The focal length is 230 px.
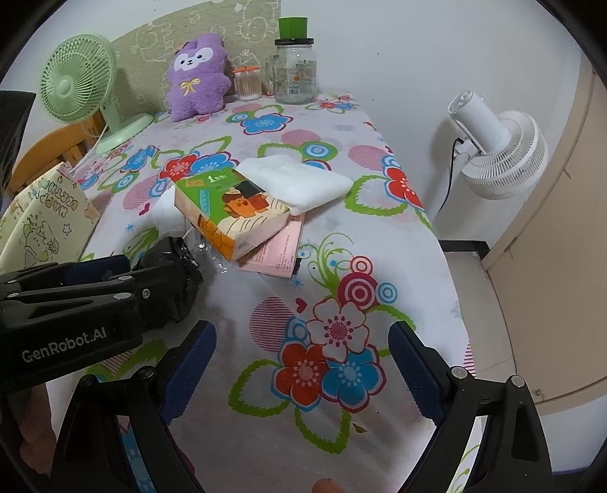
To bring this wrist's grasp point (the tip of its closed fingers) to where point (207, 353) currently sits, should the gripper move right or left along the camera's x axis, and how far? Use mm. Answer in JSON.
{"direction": "left", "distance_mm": 45}

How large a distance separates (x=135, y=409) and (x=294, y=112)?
1.437 ft

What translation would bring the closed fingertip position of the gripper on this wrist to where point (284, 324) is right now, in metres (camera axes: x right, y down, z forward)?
(-0.012, 0.005, 0.017)

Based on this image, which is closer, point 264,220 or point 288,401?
point 288,401

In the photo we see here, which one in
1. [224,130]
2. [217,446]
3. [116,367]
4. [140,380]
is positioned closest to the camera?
[140,380]

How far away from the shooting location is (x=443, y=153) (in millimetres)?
597

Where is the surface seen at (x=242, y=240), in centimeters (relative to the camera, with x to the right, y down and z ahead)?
(-3.5, -1.1, 13.6)

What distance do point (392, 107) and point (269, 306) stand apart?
616 millimetres

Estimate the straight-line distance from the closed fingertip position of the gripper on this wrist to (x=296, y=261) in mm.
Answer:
57

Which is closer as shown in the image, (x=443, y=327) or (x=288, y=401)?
(x=288, y=401)

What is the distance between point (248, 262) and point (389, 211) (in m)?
0.14

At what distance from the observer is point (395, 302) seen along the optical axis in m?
0.15

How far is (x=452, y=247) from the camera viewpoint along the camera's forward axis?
102.2cm

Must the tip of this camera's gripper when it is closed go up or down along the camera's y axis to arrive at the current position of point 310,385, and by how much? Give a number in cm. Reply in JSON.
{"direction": "down", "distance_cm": 3.8}

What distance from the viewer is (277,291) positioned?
160mm

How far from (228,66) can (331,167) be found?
44.0 centimetres

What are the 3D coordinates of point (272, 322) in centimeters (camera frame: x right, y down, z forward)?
(-1.9, 4.1, 14.8)

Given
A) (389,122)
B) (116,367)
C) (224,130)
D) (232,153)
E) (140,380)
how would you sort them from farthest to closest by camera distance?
(389,122)
(224,130)
(232,153)
(116,367)
(140,380)

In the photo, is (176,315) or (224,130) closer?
(176,315)

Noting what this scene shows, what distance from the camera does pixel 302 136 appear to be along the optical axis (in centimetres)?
29.2

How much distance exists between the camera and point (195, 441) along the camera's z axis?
3.93 inches

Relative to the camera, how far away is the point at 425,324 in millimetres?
143

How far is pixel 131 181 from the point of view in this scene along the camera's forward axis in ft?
0.84

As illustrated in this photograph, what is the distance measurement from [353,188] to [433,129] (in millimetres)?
556

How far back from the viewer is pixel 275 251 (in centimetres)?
17.0

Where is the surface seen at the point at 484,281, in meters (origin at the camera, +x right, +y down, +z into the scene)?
(0.982, 0.115, 0.969)

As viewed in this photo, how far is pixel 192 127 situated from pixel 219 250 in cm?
34.3
